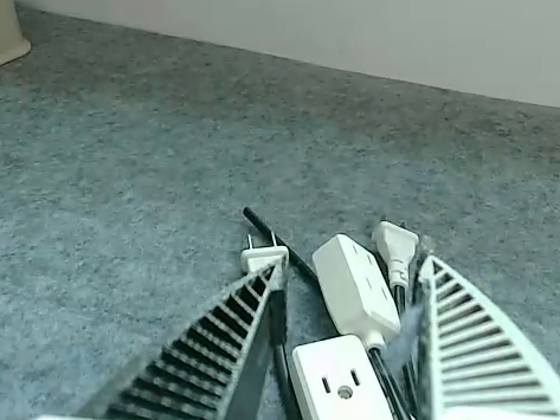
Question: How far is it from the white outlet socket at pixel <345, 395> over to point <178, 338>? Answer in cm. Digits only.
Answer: 10.9

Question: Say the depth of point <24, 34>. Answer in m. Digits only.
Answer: 0.439

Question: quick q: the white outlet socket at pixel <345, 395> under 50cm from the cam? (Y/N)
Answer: Y

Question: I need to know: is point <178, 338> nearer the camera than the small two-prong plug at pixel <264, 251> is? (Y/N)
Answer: Y

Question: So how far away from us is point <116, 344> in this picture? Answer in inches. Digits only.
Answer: 9.0

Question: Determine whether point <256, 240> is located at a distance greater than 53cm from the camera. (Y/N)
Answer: N

